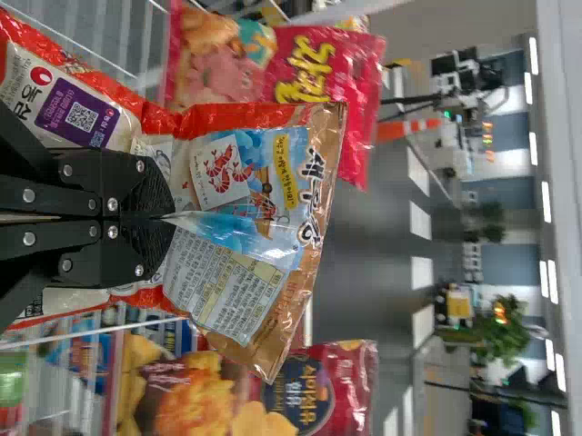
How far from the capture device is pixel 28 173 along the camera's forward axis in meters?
0.109

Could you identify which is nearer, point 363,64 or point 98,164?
point 98,164

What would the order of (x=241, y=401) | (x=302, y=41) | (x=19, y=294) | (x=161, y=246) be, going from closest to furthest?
(x=19, y=294)
(x=161, y=246)
(x=241, y=401)
(x=302, y=41)

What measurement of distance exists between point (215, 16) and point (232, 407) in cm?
38.3

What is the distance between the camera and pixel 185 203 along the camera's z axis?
0.612ft

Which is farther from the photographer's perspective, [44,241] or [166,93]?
[166,93]

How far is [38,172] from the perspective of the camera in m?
0.109

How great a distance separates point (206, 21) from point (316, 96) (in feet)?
0.465

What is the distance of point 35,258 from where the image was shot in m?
0.112

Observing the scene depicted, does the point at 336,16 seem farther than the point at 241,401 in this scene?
Yes

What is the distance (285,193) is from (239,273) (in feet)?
0.155

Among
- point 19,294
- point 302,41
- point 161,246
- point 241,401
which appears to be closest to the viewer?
point 19,294

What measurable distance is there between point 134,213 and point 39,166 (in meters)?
0.045

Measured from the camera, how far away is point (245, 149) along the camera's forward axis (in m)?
0.184

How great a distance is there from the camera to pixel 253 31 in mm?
376

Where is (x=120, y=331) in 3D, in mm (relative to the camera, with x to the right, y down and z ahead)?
(-161, 107, 329)

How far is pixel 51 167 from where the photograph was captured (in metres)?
0.113

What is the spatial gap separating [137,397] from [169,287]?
0.172 meters

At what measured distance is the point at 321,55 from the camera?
0.374 m

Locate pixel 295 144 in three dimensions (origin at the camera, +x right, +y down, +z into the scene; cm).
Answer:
(0.0, -3.6, 18.0)

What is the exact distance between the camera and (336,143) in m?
0.184

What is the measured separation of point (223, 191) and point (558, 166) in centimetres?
26.7

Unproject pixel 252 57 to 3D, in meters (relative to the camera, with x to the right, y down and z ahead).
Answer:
(-0.044, -0.163, 0.366)
